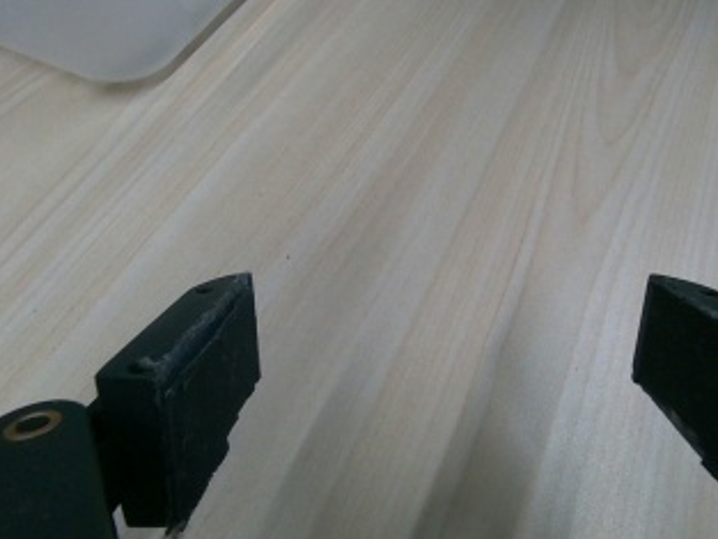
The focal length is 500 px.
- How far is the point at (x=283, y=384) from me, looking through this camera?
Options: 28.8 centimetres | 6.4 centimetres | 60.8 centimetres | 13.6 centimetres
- 13.6 centimetres
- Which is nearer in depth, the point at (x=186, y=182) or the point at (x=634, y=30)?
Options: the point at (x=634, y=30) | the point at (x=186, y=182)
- the point at (x=186, y=182)
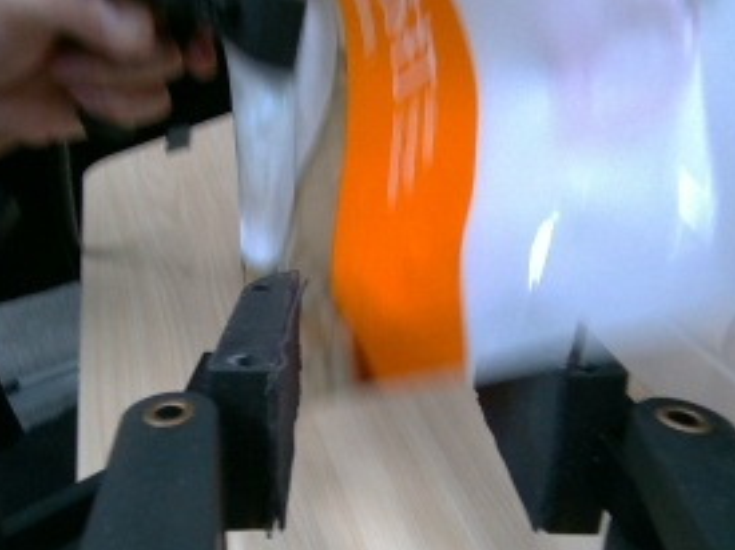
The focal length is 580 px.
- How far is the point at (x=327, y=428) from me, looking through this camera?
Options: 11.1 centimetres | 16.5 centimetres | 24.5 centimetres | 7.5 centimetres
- 24.5 centimetres
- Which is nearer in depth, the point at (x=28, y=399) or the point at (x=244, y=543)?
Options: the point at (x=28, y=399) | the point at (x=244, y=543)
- the point at (x=244, y=543)
